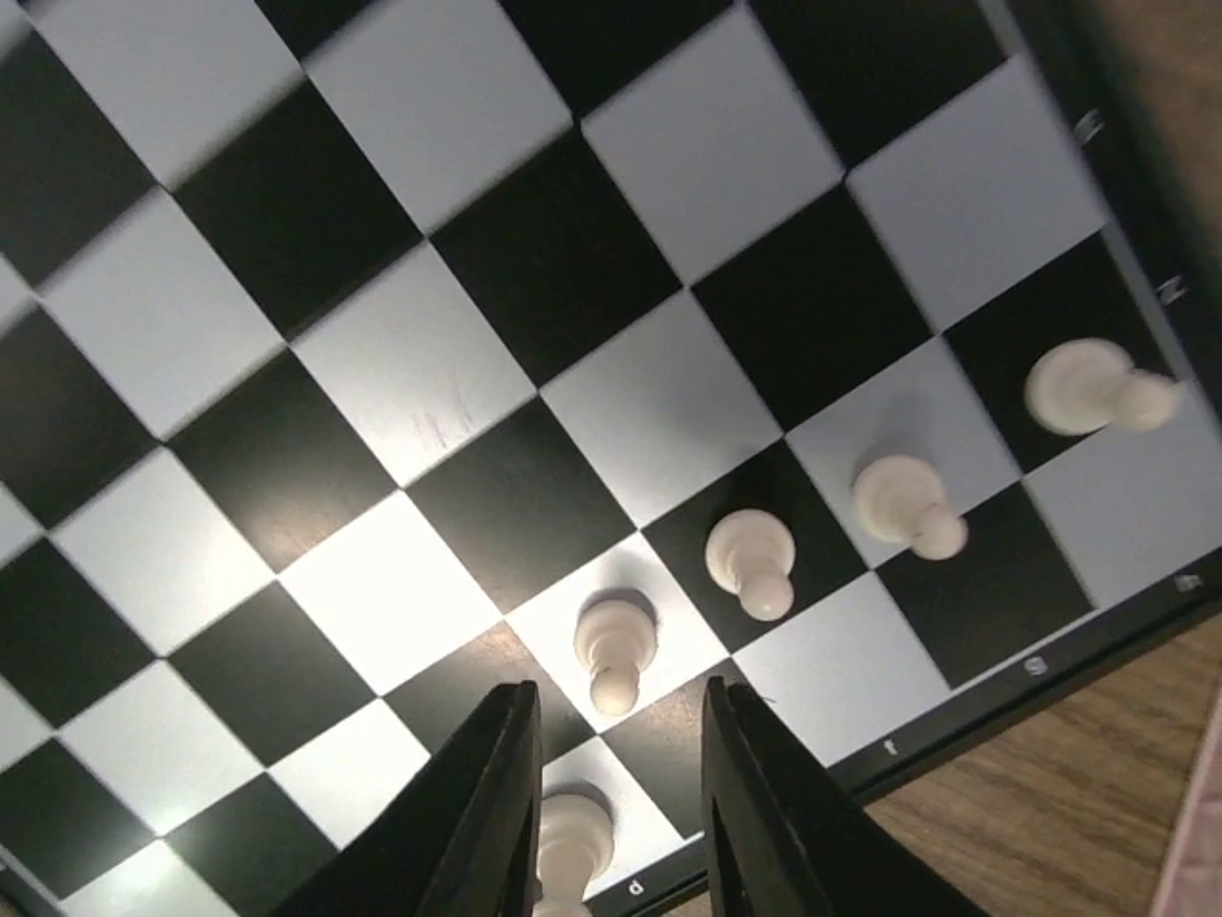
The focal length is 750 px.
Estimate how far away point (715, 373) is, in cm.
13.1
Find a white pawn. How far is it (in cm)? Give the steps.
Position in the image: (1083, 386)
Endpoints: (1025, 390), (1172, 381)
Size in pixels = sqrt((1172 - 1025)^2 + (390 - 381)^2) = 147 px
Physical size: about 2.2 cm
Distance = focal length * physical size / size in pixels = 750 * 2.2 / 147 = 11.2 cm
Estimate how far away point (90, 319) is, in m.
0.131
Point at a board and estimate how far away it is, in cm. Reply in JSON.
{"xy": [417, 314], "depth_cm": 13.0}
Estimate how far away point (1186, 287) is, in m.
0.126
